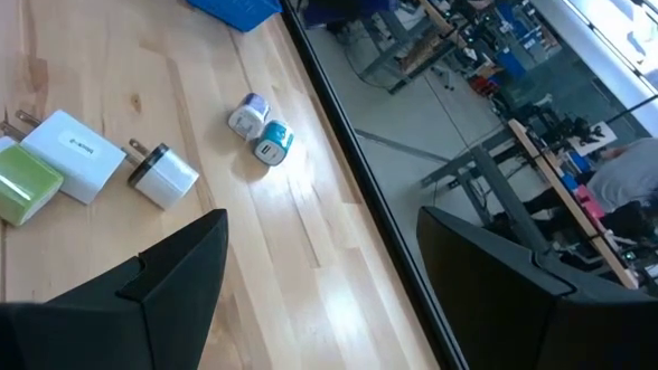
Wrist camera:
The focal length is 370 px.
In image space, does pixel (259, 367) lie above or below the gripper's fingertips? Pixel (259, 367) appears below the gripper's fingertips in the picture.
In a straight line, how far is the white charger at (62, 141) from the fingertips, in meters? 0.178 meters.
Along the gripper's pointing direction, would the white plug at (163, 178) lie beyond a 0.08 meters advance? Yes
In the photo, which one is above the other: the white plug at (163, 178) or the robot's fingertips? In the photo, the white plug at (163, 178) is above the robot's fingertips.
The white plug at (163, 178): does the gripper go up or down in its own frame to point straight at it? The gripper should go down.
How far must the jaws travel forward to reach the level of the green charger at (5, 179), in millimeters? Close to 63 millimeters.
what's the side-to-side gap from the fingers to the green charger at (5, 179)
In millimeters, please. I'd say 151 millimeters left.
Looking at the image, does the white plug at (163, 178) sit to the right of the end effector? No
